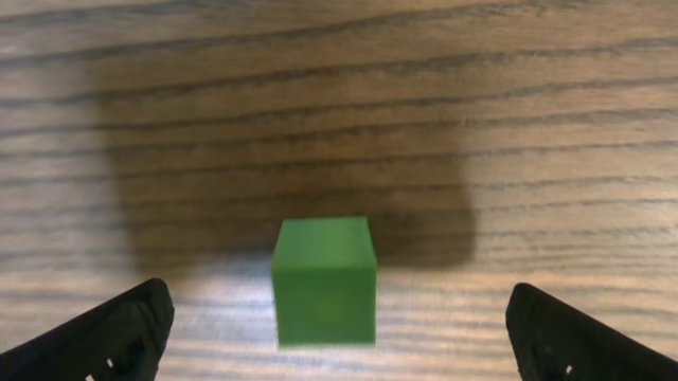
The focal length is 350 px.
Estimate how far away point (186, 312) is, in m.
0.122
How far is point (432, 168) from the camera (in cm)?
10.8
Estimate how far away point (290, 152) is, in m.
0.106
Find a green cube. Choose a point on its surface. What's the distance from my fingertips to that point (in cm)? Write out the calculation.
Where the fingertips would meet: at (338, 300), depth ≈ 9.9 cm
Green cube: at (324, 280), depth ≈ 8.7 cm
Forward = object depth − fingertip depth = 8.7 − 9.9 = -1.2 cm
Right of the fingertips ≈ -0.3 cm
Down from the fingertips ≈ -0.9 cm
Distance = √(forward² + right² + down²) = √((-1.2)² + (-0.3)² + (-0.9)²) = 1.5 cm
